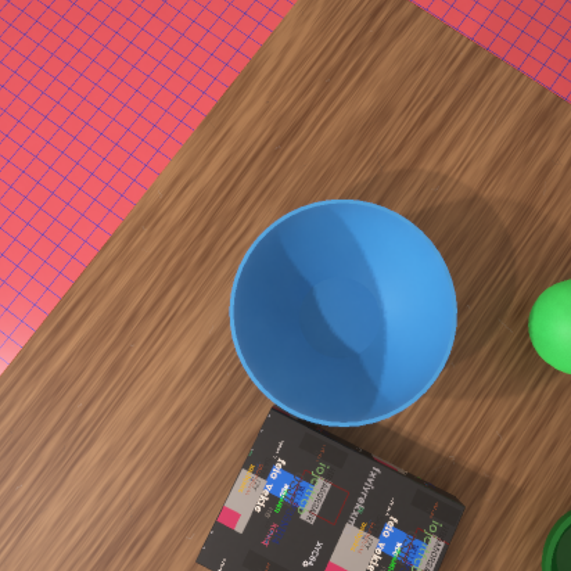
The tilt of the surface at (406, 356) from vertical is 37°.
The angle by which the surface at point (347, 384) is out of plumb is 42°.
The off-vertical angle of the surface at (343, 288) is 90°.
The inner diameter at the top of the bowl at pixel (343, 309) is 13.9 centimeters.
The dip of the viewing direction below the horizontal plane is 82°.
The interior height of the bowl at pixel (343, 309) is 6.7 centimeters.
